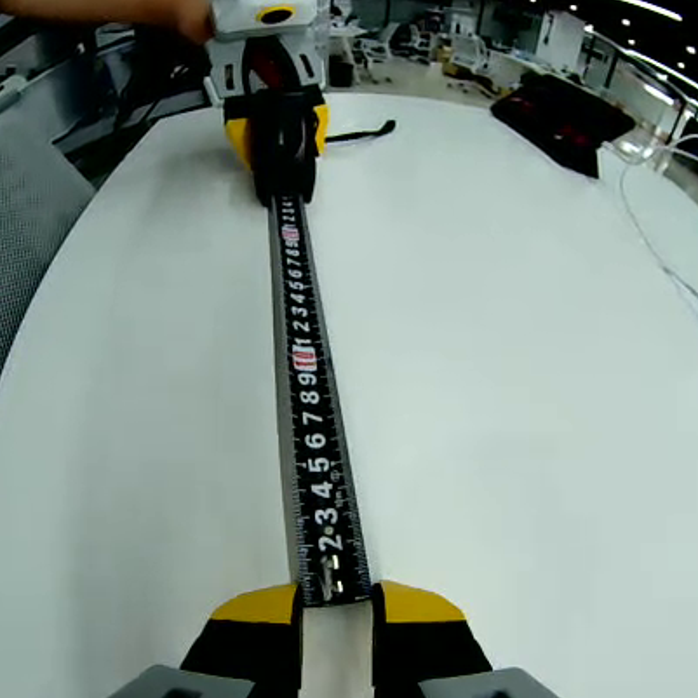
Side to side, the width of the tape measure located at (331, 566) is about 2.5 cm.
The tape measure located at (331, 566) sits 11.6 cm from the camera.
